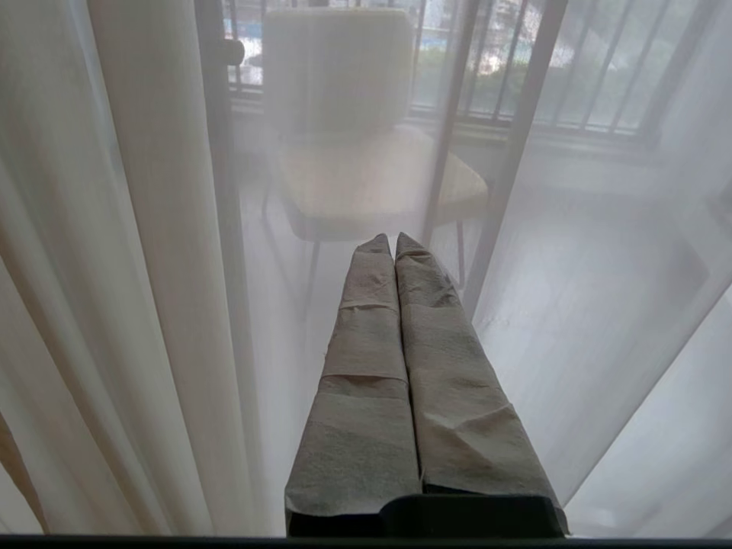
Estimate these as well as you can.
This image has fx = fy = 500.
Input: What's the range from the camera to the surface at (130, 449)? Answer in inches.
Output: 24.4 in
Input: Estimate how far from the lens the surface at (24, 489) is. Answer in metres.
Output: 0.580 m
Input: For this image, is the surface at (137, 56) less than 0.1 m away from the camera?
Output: no
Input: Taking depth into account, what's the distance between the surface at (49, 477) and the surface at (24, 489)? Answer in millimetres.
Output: 36 mm
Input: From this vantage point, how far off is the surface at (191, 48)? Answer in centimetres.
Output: 30.6 cm
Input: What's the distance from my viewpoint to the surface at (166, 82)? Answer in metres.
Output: 0.311 m
